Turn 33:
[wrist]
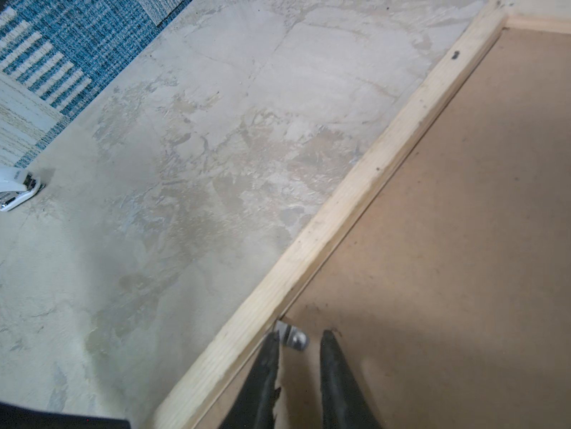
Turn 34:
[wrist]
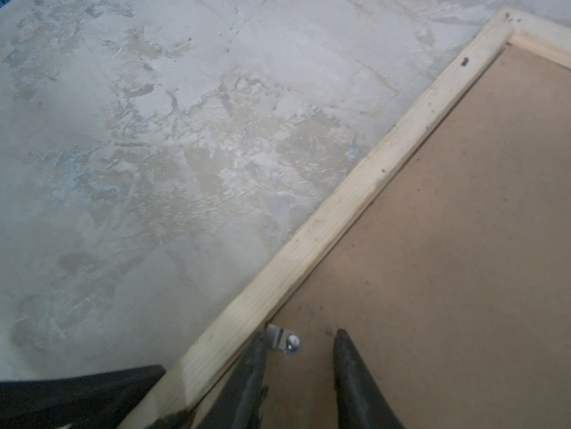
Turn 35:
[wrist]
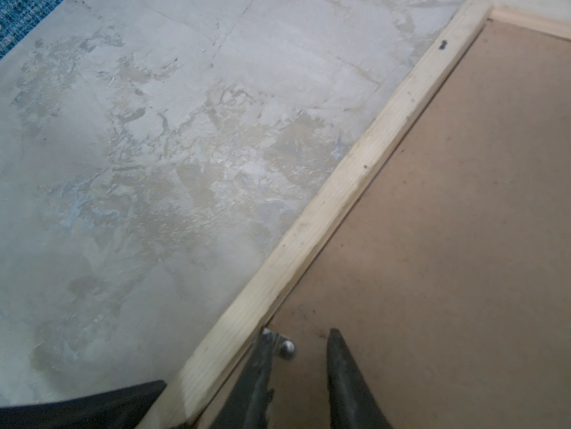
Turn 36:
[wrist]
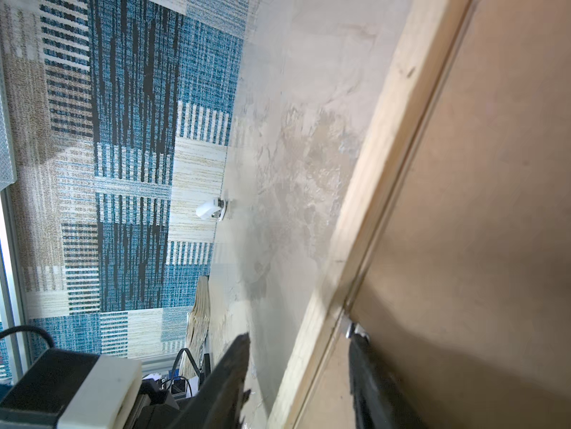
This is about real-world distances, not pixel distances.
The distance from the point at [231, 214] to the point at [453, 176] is 370 millimeters.
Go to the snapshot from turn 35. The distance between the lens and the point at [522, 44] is 127 millimeters.
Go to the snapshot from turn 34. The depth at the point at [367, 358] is 101 millimeters.
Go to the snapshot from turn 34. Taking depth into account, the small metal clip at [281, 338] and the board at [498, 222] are 114 millimeters apart.
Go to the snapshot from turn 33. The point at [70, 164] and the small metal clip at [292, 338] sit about 330 millimeters from each other.
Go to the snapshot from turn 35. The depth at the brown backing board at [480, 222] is 106 millimeters.
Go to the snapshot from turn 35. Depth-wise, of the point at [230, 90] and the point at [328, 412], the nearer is the point at [328, 412].
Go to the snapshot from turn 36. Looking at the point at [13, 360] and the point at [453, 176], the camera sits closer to the point at [453, 176].
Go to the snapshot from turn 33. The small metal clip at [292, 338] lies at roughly 108 millimeters from the camera.
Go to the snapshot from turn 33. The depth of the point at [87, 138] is 308 millimeters.
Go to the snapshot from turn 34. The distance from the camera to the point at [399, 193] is 121 millimeters.
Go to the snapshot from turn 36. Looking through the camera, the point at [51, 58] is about 433 millimeters away.
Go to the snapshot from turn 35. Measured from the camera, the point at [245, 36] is 191 millimeters away.
